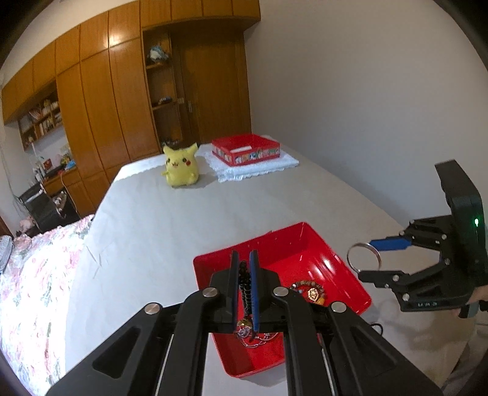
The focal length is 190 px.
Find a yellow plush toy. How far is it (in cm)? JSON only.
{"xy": [182, 168], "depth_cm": 62.0}
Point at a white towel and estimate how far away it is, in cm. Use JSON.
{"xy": [226, 172], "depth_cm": 70.8}
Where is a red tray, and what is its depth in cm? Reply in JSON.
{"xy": [295, 252], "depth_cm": 40.4}
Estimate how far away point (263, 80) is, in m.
1.870
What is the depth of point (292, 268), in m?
0.374
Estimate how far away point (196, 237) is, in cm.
46.8
